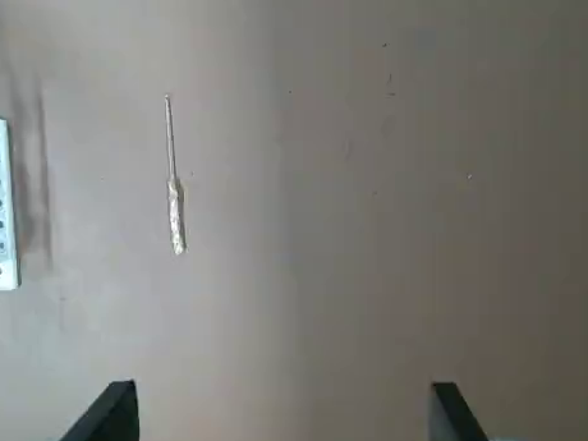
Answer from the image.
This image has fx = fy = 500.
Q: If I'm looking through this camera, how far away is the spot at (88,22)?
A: Approx. 23.6 inches
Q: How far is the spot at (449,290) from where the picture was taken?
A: Approx. 23.3 inches
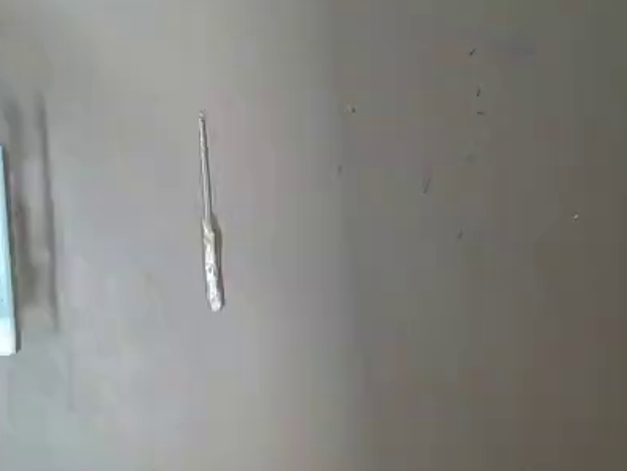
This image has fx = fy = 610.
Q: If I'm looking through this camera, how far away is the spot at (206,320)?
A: Approx. 25.0 inches
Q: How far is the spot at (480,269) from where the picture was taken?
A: Approx. 22.6 inches
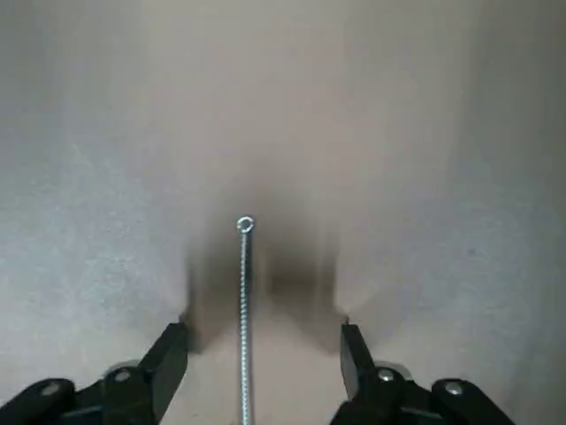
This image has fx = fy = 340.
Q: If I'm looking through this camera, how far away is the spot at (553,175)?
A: Approx. 5.4 inches
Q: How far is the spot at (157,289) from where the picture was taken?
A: Approx. 5.8 inches
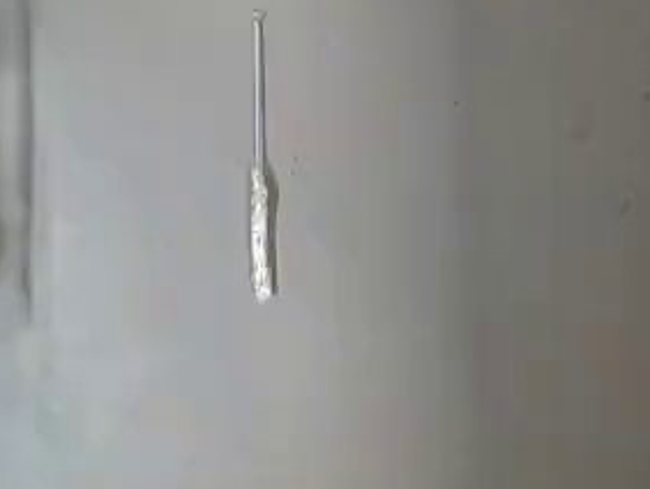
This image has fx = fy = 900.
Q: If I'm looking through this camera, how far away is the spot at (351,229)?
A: Approx. 24.1 inches
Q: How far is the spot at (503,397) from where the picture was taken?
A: Approx. 23.7 inches
